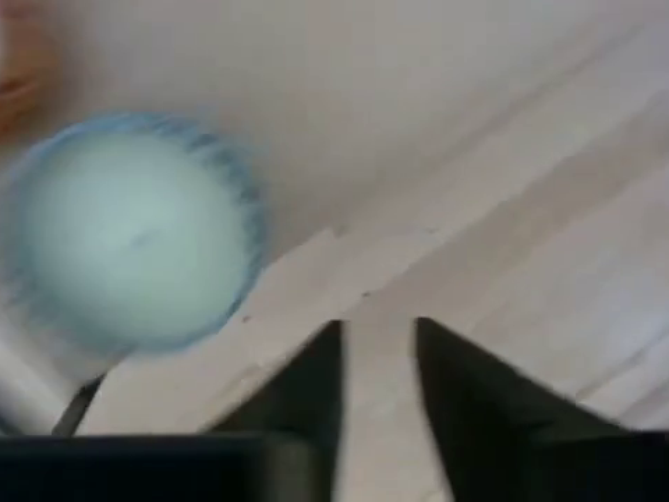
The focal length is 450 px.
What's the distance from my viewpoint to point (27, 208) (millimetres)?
I'd estimate 271 mm.
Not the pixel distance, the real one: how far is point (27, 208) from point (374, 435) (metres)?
The distance is about 0.295 m.
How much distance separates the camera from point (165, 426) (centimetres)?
That's 32.9 cm.
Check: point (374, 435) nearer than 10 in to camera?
no
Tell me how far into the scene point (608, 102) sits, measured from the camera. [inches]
Point (608, 102) sits about 12.4 in away.
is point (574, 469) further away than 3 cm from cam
yes
